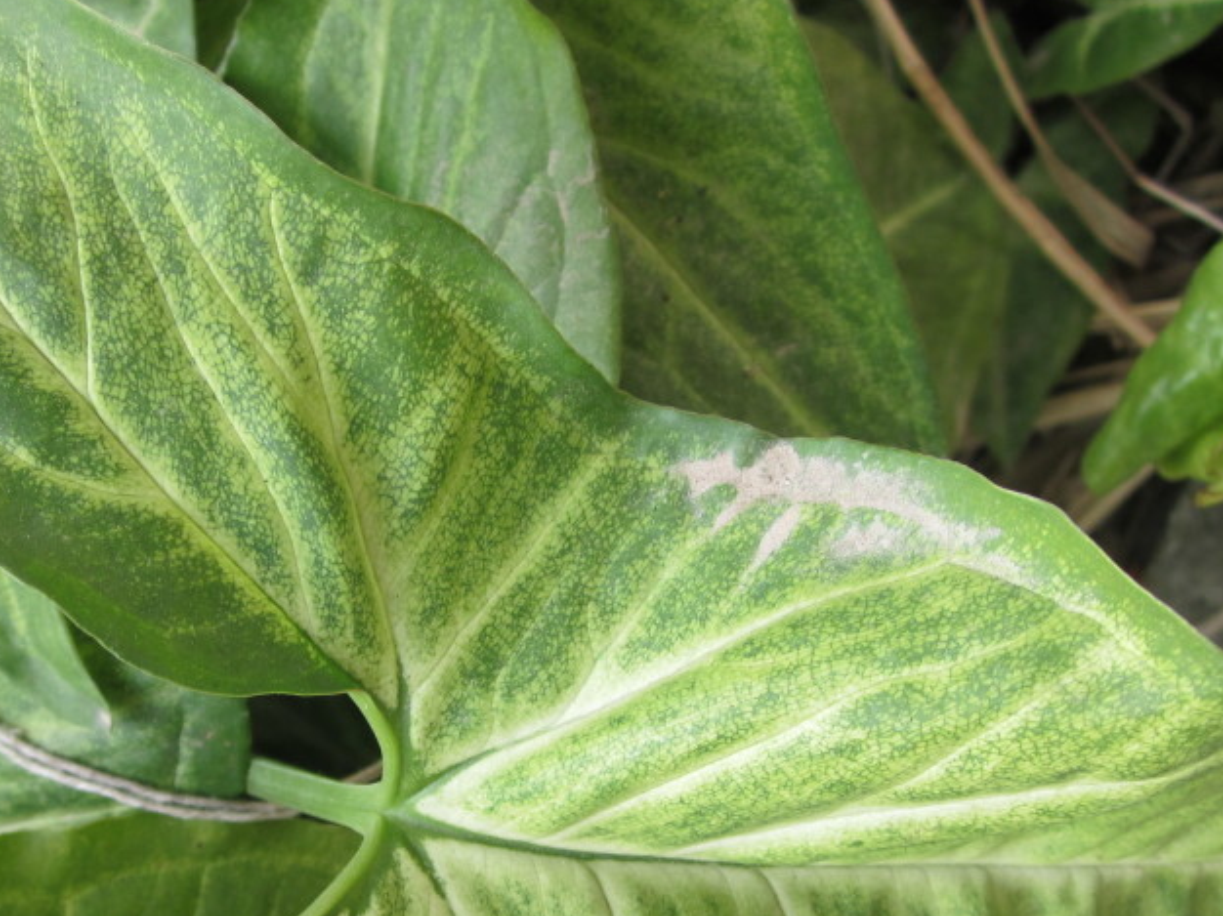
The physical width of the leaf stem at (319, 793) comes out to 0.3 cm.
